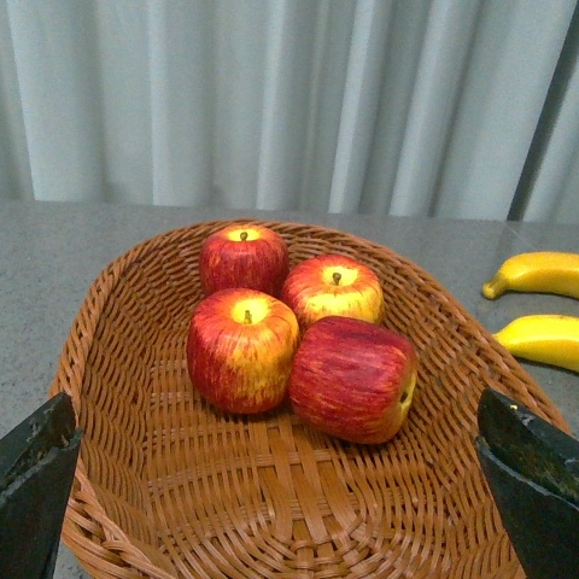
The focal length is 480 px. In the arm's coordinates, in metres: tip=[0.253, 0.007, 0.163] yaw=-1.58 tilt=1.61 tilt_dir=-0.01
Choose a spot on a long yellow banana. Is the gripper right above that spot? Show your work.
Long yellow banana: pixel (568, 343)
Spot straight below the gripper: below the picture
Offset right in the picture ≈ 0.248 m
Offset up in the picture ≈ 0.211 m
Picture right, in the arm's axes = (cos(yaw), sin(yaw)) = (cos(-1.58), sin(-1.58)) = (-0.009, -1.000)
Picture up, in the arm's axes = (-sin(yaw), cos(yaw)) = (1.000, -0.009)
Move = offset right · picture right + offset up · picture up = 0.248 · (-0.009, -1.000) + 0.211 · (1.000, -0.009) = (0.209, -0.250) m
Target = tip + move = (0.253, 0.007) + (0.209, -0.250) = (0.462, -0.243) m
Distance to move = √(0.209² + (-0.250)²) = 0.326 m
Lined up (within 0.02 m)? 0.326 ≥ 0.02, so no
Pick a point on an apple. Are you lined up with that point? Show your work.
Apple: pixel (354, 373)
Spot straight below the gripper: below the picture
Offset right in the picture ≈ 0.060 m
Offset up in the picture ≈ 0.117 m
Picture right, in the arm's axes = (cos(yaw), sin(yaw)) = (cos(-1.58), sin(-1.58)) = (-0.009, -1.000)
Picture up, in the arm's axes = (-sin(yaw), cos(yaw)) = (1.000, -0.009)
Move = offset right · picture right + offset up · picture up = 0.060 · (-0.009, -1.000) + 0.117 · (1.000, -0.009) = (0.116, -0.061) m
Target = tip + move = (0.253, 0.007) + (0.116, -0.061) = (0.369, -0.054) m
Distance to move = √(0.116² + (-0.061)²) = 0.131 m
Lined up (within 0.02 m)? 0.131 ≥ 0.02, so no
